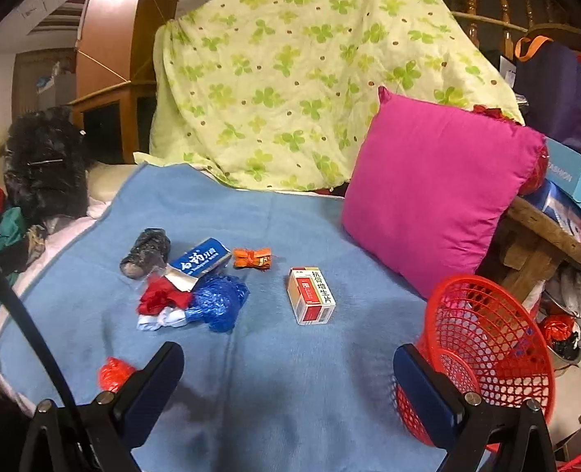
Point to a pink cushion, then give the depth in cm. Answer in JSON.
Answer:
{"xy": [434, 194], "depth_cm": 35.5}

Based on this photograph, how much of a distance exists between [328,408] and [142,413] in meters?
0.275

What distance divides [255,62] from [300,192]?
24.90 inches

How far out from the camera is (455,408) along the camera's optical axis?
5.4cm

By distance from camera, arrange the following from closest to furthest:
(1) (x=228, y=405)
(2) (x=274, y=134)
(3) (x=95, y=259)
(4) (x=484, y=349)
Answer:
1. (1) (x=228, y=405)
2. (4) (x=484, y=349)
3. (3) (x=95, y=259)
4. (2) (x=274, y=134)

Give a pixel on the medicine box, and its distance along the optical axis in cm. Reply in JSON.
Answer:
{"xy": [311, 295], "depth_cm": 37.5}

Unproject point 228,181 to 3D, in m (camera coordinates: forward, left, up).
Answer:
(0.899, 0.225, 0.204)

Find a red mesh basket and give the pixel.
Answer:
(487, 350)

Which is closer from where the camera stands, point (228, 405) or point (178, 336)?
point (228, 405)

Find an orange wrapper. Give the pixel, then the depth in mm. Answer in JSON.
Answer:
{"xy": [251, 259], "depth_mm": 473}

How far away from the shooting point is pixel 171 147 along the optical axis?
3.509 ft

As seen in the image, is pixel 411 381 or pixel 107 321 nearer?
pixel 411 381

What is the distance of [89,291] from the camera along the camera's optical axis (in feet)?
1.254

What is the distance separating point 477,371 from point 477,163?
0.324m

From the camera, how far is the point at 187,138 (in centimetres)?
104.9

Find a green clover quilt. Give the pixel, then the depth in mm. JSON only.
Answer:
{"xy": [303, 83], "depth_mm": 927}

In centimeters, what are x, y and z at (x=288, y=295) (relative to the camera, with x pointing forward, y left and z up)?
(42.8, 0.3, -10.2)

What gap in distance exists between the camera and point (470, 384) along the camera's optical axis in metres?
0.269

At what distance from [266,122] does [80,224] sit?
0.809m

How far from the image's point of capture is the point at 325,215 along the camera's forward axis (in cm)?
72.9

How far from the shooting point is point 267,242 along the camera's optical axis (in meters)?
0.561

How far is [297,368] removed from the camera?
12.22 inches
